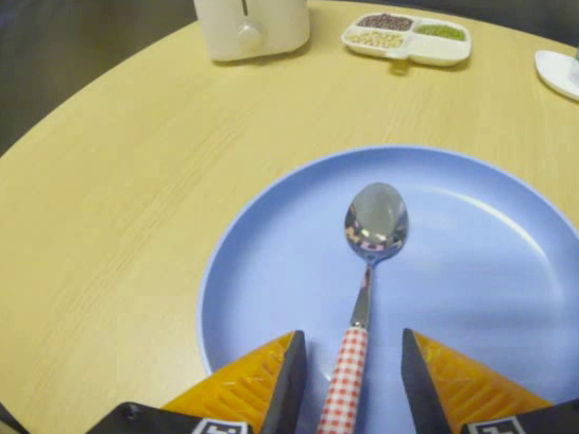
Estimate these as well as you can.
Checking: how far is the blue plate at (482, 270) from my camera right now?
approx. 175 millimetres

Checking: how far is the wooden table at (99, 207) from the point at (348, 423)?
approx. 265 millimetres

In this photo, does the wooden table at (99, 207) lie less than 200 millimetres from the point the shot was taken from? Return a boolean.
false

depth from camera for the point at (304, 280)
approx. 191 millimetres

